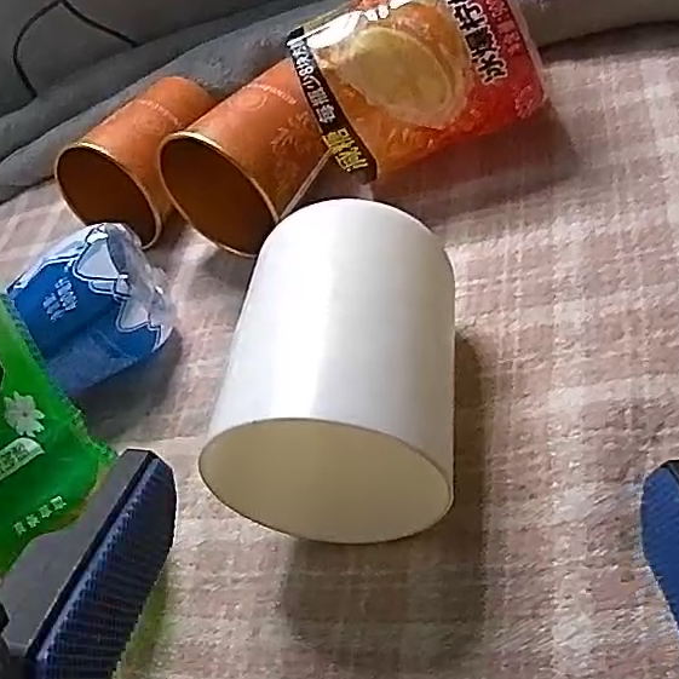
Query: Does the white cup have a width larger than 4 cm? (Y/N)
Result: Y.
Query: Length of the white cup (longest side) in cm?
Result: Best guess, 10.9 cm.
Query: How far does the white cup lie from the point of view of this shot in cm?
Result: It's roughly 18.9 cm from the lens.
